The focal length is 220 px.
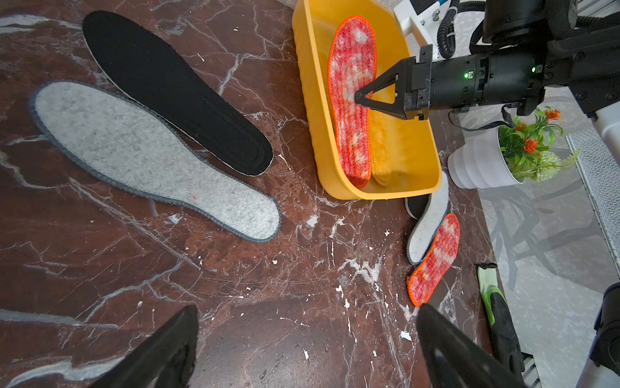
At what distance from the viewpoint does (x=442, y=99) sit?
0.875 ft

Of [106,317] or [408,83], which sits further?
[408,83]

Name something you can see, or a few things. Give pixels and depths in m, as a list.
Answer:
- grey felt insole (150, 158): 0.227 m
- black insole (174, 90): 0.254 m
- red-orange mottled insole (351, 141): 0.344 m

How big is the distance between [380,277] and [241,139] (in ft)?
0.97

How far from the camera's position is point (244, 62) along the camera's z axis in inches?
12.69

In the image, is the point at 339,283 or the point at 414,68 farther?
the point at 339,283

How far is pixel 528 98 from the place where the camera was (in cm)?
24.1

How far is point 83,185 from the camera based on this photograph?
0.662ft

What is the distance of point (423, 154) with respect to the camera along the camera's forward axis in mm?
416

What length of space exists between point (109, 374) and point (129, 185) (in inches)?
7.93

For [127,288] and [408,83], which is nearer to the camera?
[127,288]

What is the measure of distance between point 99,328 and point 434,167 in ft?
1.60

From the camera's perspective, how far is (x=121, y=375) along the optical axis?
61 mm

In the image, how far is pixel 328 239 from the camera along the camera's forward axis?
0.33 m

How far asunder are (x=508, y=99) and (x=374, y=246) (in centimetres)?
25.0

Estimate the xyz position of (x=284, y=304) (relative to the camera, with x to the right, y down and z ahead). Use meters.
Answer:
(-0.030, 0.129, 0.269)

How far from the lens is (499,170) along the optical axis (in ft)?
1.51

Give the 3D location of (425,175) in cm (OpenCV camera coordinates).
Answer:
(22.0, -3.0, 40.9)
